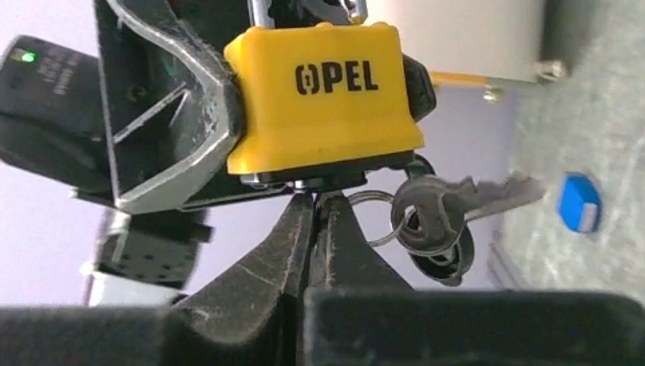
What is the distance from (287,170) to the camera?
0.14m

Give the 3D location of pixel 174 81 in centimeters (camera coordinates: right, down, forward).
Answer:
(-4.6, -3.2, 18.1)

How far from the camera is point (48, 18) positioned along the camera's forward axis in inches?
31.59

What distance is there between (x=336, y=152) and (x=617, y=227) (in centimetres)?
42.4

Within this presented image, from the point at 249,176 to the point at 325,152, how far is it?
20 mm

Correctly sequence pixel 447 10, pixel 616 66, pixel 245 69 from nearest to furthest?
pixel 245 69 < pixel 616 66 < pixel 447 10

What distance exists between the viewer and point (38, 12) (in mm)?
801

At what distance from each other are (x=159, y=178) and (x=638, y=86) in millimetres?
418

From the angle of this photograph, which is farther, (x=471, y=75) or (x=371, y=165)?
(x=471, y=75)

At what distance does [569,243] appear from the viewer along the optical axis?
0.59 metres

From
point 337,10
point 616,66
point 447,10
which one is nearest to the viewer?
point 337,10

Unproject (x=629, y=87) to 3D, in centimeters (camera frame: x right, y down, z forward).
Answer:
(25.7, -7.9, 46.8)

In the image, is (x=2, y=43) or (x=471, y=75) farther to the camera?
(x=2, y=43)

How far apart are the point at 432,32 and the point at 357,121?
451mm

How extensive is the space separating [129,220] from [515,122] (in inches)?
23.61

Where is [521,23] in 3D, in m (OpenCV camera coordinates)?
(0.206, -0.165, 0.580)

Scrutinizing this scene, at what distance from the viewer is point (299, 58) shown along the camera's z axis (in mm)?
136

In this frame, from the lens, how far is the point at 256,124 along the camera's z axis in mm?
134

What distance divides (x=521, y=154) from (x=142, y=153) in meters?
0.64

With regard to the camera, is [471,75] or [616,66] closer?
[616,66]

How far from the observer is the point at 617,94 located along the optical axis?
0.49 m

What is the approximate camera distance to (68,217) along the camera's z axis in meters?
0.88

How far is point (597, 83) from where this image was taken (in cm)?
52.7
